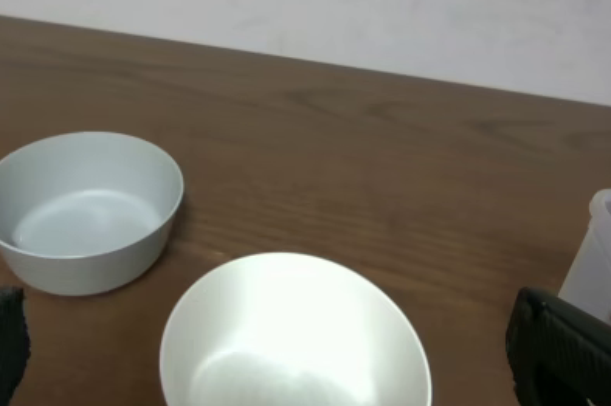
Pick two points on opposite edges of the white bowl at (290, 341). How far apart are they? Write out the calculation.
True size ≈ 11.8 cm
Opposite edges: (165, 333), (414, 333)
Size in pixels = 414 - 165 = 249 px
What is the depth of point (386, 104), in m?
0.54
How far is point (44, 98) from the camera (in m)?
0.48
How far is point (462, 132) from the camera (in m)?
0.50
